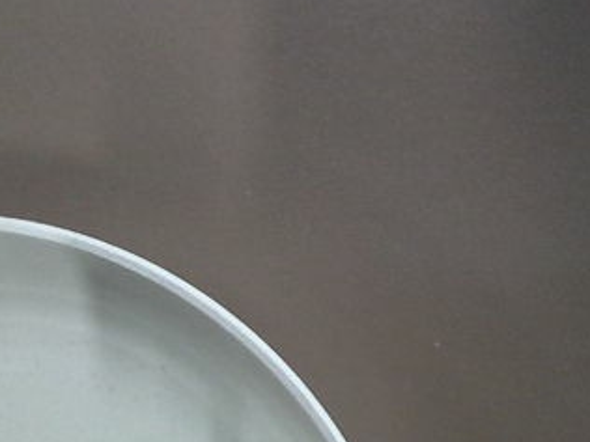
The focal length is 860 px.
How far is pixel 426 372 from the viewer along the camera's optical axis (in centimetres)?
20.6

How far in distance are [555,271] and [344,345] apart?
0.176 ft

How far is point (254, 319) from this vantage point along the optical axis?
0.21 meters

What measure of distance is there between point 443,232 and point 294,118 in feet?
0.15

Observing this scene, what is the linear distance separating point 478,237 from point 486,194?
0.01 meters

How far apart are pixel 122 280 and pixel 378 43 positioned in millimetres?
82

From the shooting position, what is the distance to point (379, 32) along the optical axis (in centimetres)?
20.3

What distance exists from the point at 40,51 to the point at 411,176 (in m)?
0.10

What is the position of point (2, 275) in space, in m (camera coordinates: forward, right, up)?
(0.209, -0.069, -0.013)

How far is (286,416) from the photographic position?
200mm

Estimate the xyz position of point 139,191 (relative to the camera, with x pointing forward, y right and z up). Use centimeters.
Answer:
(21.6, -3.8, 0.7)

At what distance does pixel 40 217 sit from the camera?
0.22 metres

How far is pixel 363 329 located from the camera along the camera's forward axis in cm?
20.8

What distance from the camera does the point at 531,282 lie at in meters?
0.20

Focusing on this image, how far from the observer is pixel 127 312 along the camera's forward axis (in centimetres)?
20.7

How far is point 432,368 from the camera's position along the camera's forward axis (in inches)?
8.10

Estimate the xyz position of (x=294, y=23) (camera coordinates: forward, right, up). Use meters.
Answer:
(0.206, 0.000, 0.047)

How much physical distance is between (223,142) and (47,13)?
54 millimetres
